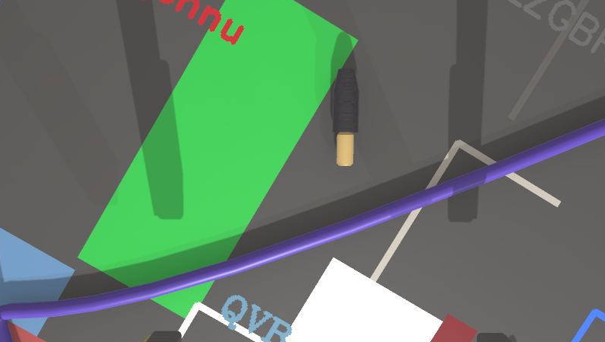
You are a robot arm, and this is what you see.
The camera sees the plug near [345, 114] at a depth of 146 mm.
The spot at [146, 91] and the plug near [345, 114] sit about 67 mm from each other.
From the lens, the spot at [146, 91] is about 153 mm away.
